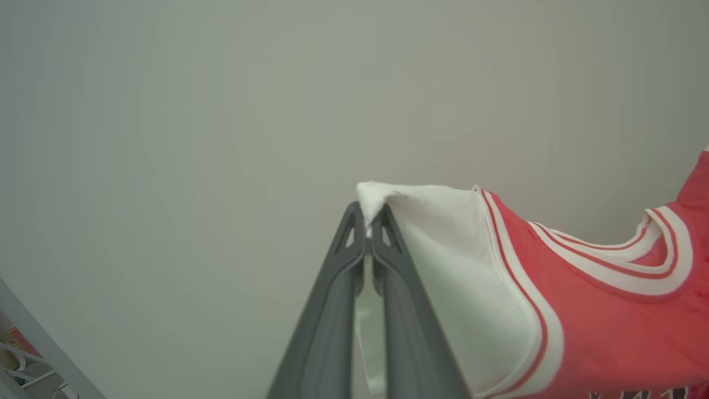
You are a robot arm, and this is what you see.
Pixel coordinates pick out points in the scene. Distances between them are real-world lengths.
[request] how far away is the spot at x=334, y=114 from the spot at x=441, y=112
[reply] ~0.128 m
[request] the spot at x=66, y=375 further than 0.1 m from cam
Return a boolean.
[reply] true
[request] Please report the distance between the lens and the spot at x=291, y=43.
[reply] ~0.295 m
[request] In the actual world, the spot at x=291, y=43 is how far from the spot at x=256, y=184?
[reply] ~0.156 m
